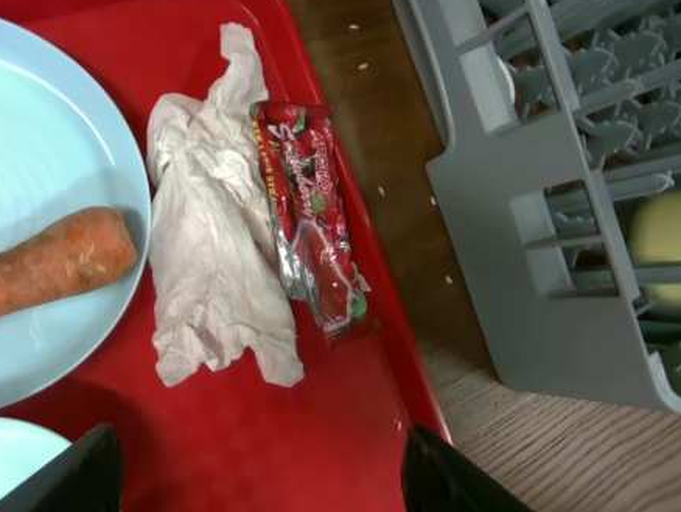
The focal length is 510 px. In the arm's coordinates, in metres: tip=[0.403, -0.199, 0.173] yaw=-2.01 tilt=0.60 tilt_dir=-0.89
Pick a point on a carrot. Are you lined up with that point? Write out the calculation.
Carrot: at (76, 256)
Going straight down, the gripper lands at: (173, 368)
Gap right in the image ≈ -0.043 m
Gap up in the image ≈ 0.049 m
Image right, in the arm's axes = (cos(yaw), sin(yaw)) = (cos(-2.01), sin(-2.01)) = (-0.425, -0.905)
Image up, in the arm's axes = (-sin(yaw), cos(yaw)) = (0.905, -0.425)
Move = gap right * image right + gap up * image up = -0.043 * (-0.425, -0.905) + 0.049 * (0.905, -0.425) = (0.063, 0.018) m
Target = tip + move = (0.403, -0.199) + (0.063, 0.018) = (0.466, -0.181) m
Length of the move = sqrt(0.063^2 + 0.018^2) = 0.066 m
Lined up (within 0.02 m)? 0.066 >= 0.02, so no
